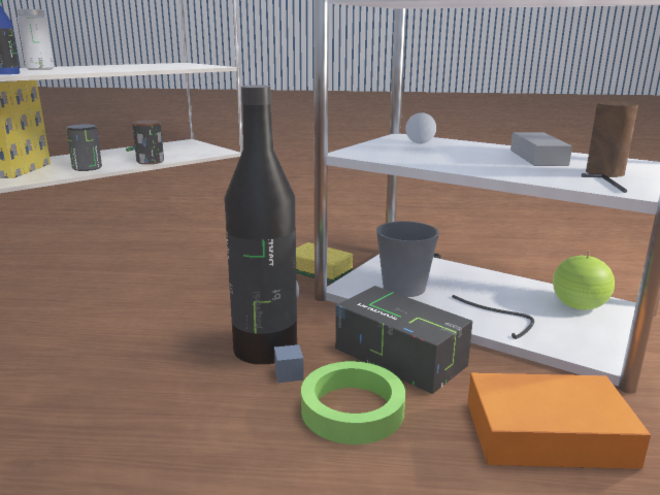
Guess how far the cylinder located at (612, 138) is from the lens. Report lengths in cm. Leave out the unit.
Answer: 62.3
In the actual world, the cylinder located at (612, 138) is how far from the surface at (567, 369)? Report lengths in cm. Leave out the unit.
Answer: 25.8
How far into the scene is the ball located at (421, 128), counting from the camera? Report lengths in cm. Leave out the unit.
Answer: 79.1
What depth would a depth sensor at the camera report for the block located at (540, 149)? Report lengths in cm. Leave out the unit.
Answer: 68.0
Now determine: the surface at (557, 463) or the surface at (500, 336), which is farther from the camera?
Answer: surface at (500, 336)
From this vantage point, how far off is the surface at (434, 317)? Report lengths in cm. Leave out the unit.
Answer: 63.4
What depth does the camera see the cup located at (406, 256) at? Report lengths in cm. Leave out the unit.
Answer: 75.8
